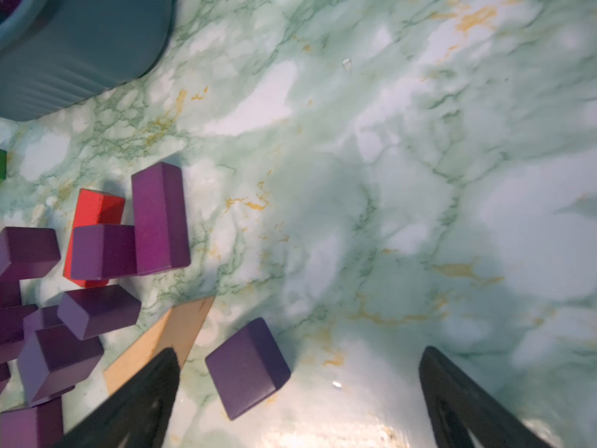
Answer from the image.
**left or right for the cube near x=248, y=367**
From what I can see, left.

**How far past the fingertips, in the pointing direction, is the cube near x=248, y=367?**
About 9 mm.

